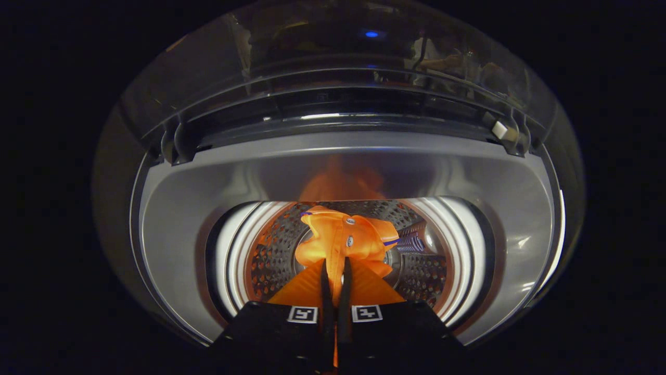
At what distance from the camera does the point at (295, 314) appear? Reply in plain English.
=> The distance between the lens and the point at (295, 314) is 5.7 centimeters.
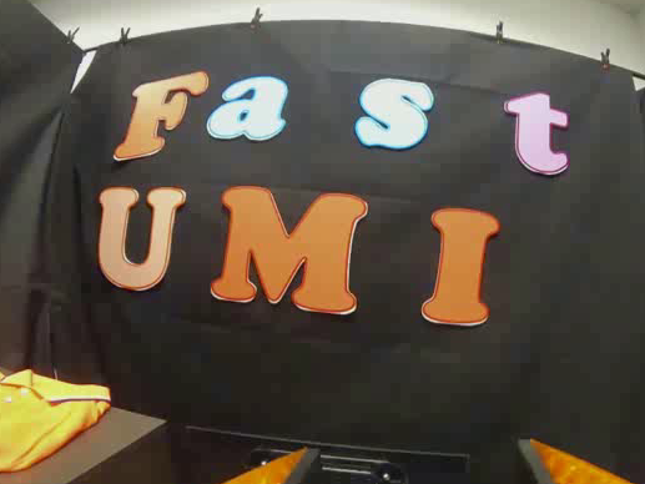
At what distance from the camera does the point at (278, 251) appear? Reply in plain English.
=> The distance between the lens and the point at (278, 251) is 107.7 centimeters.
